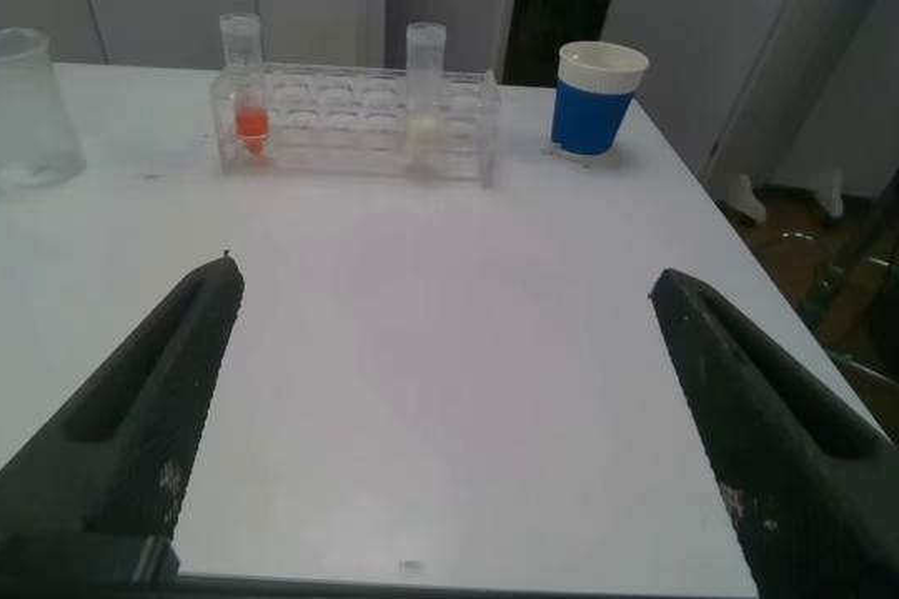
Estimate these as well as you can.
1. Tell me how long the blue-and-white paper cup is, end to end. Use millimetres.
102 mm.
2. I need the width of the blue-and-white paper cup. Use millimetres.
63 mm.
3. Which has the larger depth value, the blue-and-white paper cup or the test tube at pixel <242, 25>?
The blue-and-white paper cup.
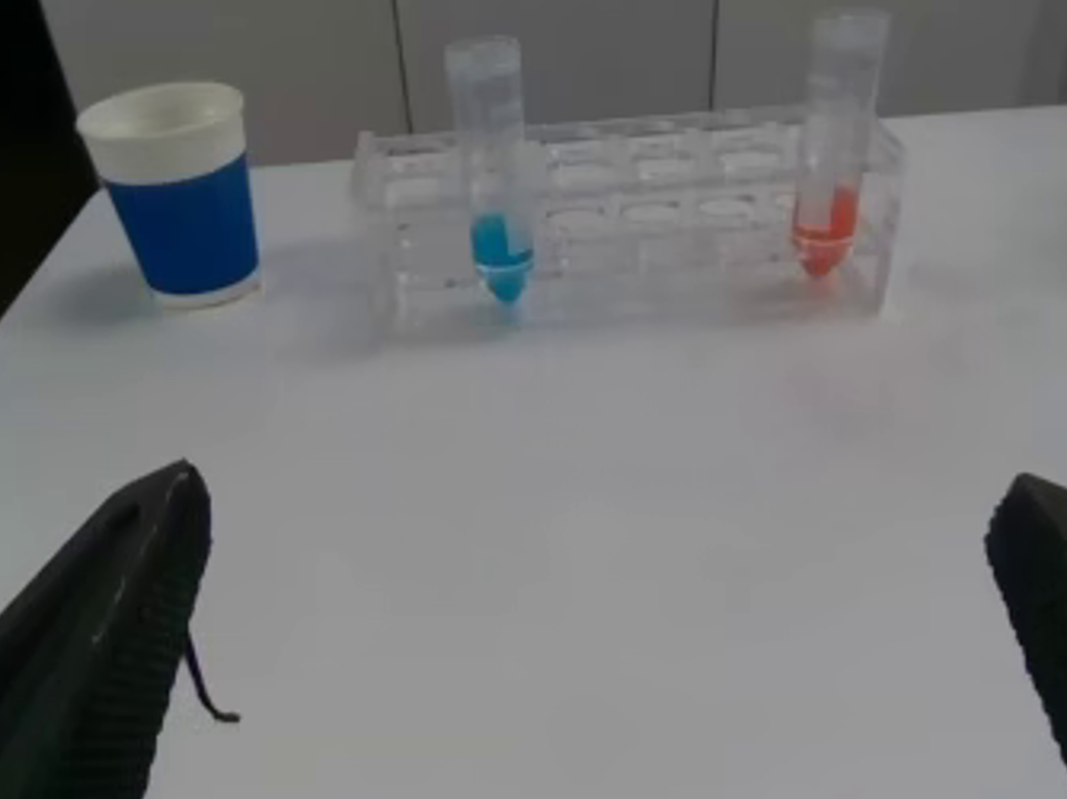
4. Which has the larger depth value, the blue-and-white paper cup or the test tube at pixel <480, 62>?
The blue-and-white paper cup.
